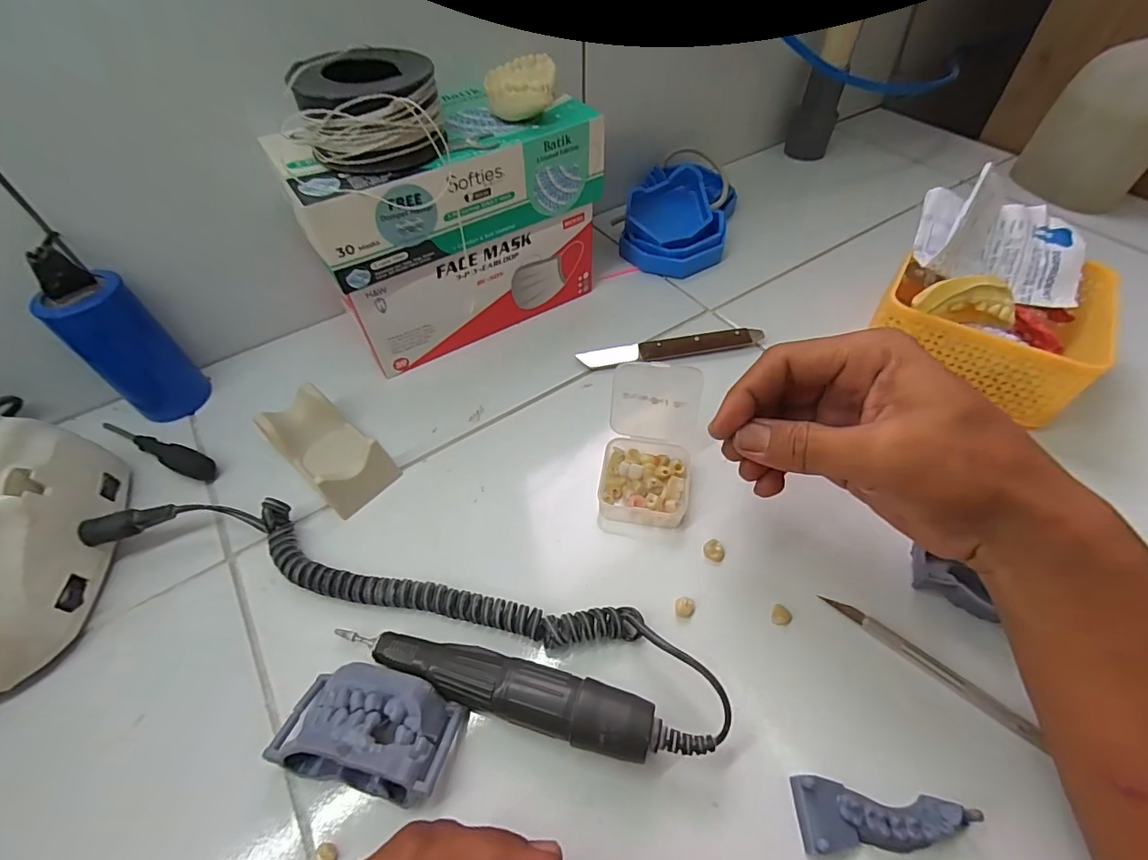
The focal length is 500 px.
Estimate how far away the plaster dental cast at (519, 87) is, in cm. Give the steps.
Edges: (483, 86), (556, 86)
Physical span ~ 5.0 cm
Span in pixels = 556 - 483 = 73 px
Depth = focal length * physical span / span in pixels = 500 * 5.0 / 73 = 34.2 cm
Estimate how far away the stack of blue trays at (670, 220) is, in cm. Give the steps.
Edges: (624, 212), (733, 212)
Physical span ~ 10.5 cm
Span in pixels = 733 - 624 = 109 px
Depth = focal length * physical span / span in pixels = 500 * 10.5 / 109 = 48.2 cm
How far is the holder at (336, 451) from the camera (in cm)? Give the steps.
Edges: (261, 413), (356, 513)
Physical span ~ 9.4 cm
Span in pixels = sqrt((356 - 261)**2 + (513 - 413)**2) = 138 px
Depth = focal length * physical span / span in pixels = 500 * 9.4 / 138 = 34.1 cm
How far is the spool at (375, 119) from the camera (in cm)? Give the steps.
Edges: (294, 131), (444, 131)
Physical span ~ 9.1 cm
Span in pixels = 444 - 294 = 150 px
Depth = focal length * physical span / span in pixels = 500 * 9.1 / 150 = 30.3 cm
